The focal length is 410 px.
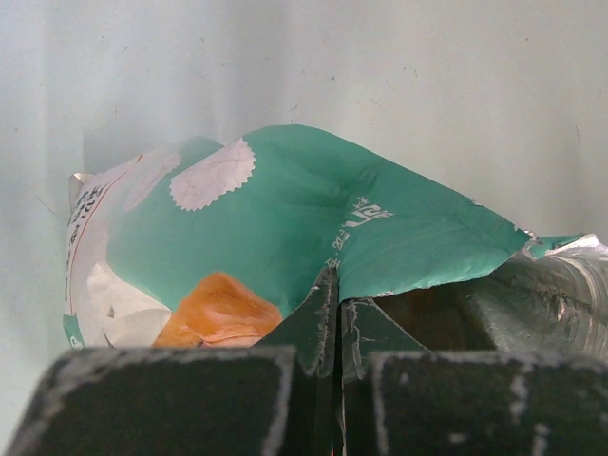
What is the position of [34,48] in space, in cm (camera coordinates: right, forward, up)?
(-26.0, 42.4, 17.4)

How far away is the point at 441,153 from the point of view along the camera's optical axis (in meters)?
0.476

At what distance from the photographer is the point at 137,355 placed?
0.037m

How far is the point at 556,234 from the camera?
19.09 inches

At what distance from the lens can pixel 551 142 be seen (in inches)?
19.84

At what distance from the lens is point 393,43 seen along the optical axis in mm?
487

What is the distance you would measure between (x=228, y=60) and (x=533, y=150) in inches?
15.25

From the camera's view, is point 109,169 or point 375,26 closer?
point 109,169

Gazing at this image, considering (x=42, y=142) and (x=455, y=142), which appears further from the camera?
(x=455, y=142)

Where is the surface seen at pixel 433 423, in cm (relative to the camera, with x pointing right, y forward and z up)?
(1.0, 3.0, -1.5)

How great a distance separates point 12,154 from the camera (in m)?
0.407

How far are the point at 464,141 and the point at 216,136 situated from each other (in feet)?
0.954

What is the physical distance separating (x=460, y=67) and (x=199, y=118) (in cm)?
32.3

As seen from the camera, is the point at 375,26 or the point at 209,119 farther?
the point at 375,26

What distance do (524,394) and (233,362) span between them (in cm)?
2.4

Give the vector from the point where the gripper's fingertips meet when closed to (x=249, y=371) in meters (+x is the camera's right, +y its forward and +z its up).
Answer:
(-0.018, -0.114, 0.007)

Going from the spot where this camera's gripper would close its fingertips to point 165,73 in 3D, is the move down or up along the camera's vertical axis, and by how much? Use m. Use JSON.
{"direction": "up", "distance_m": 0.180}

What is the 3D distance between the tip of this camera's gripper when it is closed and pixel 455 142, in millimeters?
394

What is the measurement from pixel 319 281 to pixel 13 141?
404 millimetres

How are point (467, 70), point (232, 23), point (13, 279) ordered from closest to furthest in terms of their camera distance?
point (13, 279), point (232, 23), point (467, 70)

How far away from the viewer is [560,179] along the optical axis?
1.636 feet

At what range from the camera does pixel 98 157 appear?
41.8cm

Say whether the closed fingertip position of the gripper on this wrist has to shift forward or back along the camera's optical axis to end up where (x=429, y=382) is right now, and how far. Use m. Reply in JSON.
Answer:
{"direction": "back", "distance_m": 0.117}

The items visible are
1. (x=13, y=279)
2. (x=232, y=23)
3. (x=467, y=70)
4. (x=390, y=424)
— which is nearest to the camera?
(x=390, y=424)

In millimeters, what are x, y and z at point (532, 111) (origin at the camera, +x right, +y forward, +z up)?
(299, 506, 153)

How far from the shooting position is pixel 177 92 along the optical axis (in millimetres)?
439

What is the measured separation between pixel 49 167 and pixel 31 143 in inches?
1.09
